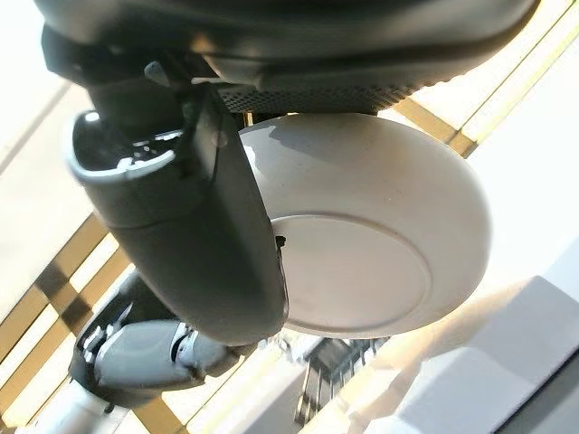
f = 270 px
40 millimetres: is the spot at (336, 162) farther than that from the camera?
Yes.
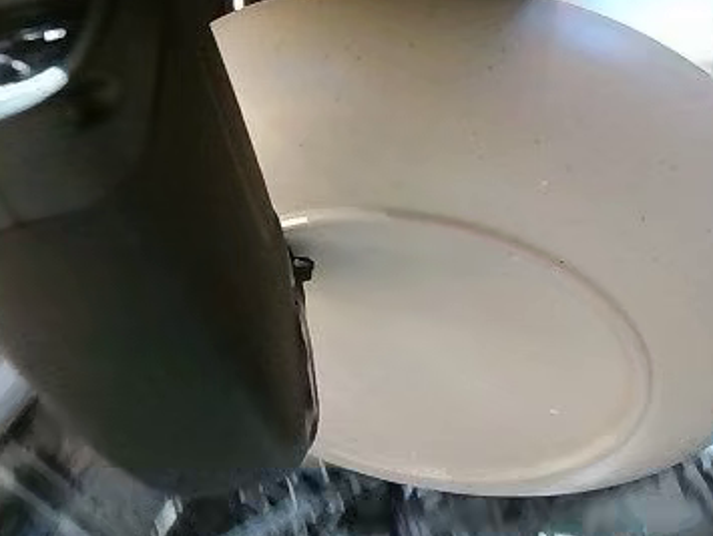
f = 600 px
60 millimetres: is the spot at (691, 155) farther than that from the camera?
Yes.
